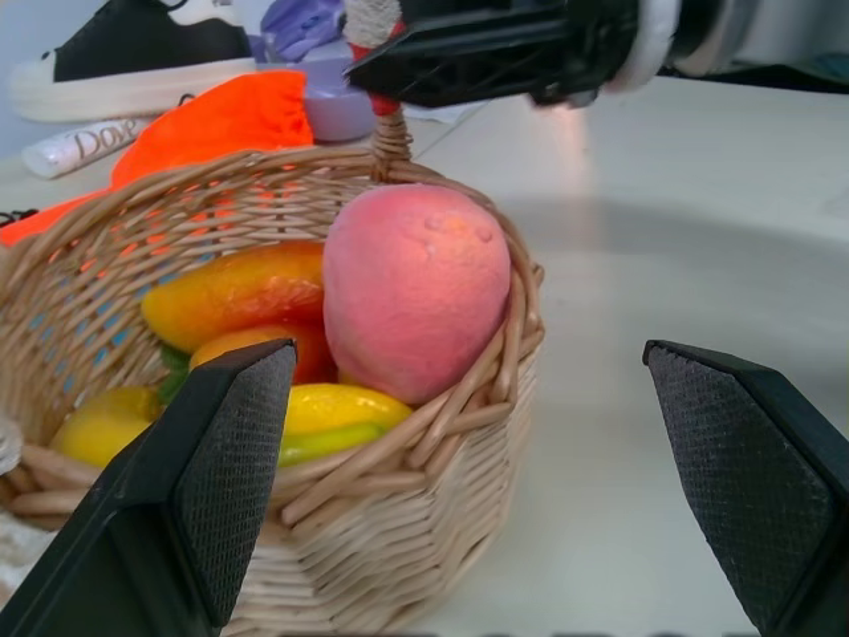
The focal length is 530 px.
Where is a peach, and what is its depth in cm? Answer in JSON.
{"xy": [417, 258], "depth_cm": 15.9}
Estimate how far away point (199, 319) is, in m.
0.24
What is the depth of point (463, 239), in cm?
16.2
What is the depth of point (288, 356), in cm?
10.2
